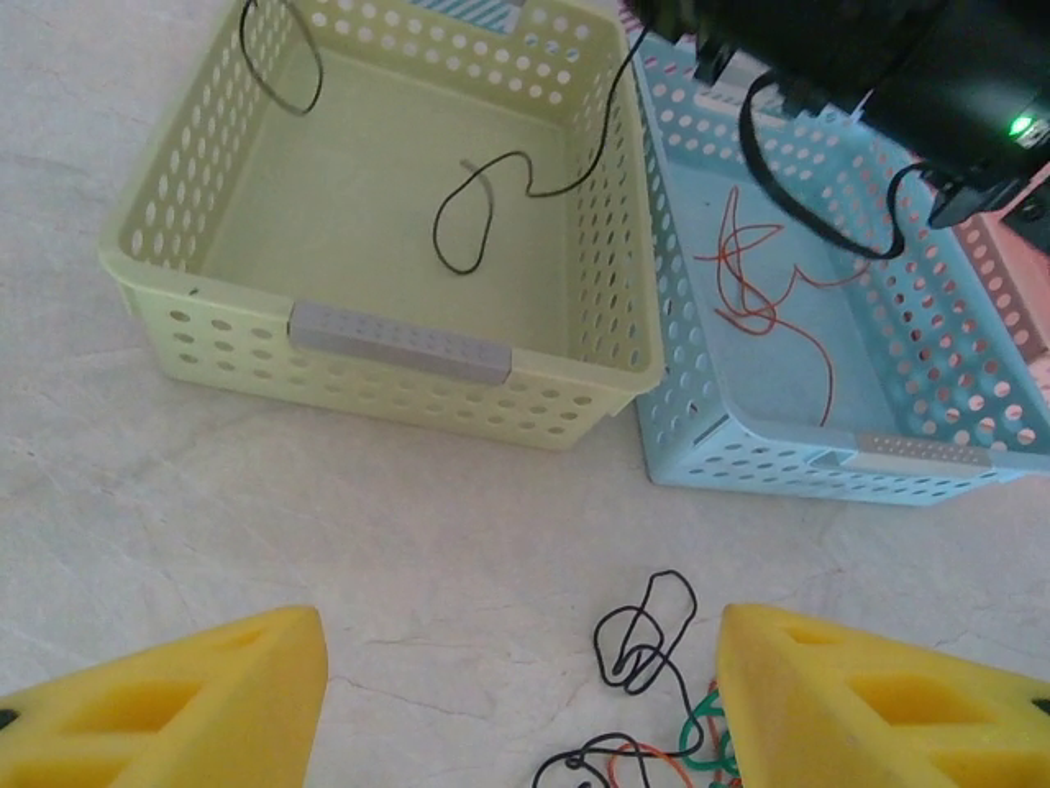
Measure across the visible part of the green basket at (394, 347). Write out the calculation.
True size ≈ 22.0 cm
Opposite edges: (109, 224), (647, 224)
Apparent size = 647 − 109 = 538 px
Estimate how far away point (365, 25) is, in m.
0.41
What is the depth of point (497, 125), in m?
0.44
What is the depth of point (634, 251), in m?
0.30
